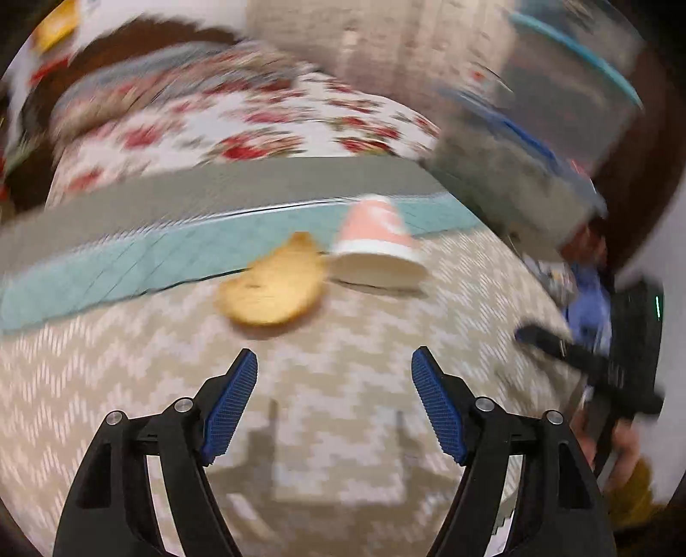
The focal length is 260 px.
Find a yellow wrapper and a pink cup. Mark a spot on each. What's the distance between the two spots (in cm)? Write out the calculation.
Yellow wrapper: pixel (275, 291), depth ≈ 18.9 cm
Pink cup: pixel (377, 244), depth ≈ 20.2 cm
Offset across the image ≈ 8.5 cm
Depth offset = 20.2 - 18.9 = 1.3 cm
Total distance = √(offset across the image² + depth offset²) = √(8.5² + 1.3²) = 8.6 cm
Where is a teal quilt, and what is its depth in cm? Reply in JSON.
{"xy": [129, 266], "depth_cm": 18.5}
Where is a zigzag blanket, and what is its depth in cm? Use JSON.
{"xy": [343, 407], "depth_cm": 16.2}
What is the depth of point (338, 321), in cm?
20.4
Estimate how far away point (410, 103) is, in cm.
107.7
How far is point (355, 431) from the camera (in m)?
0.152
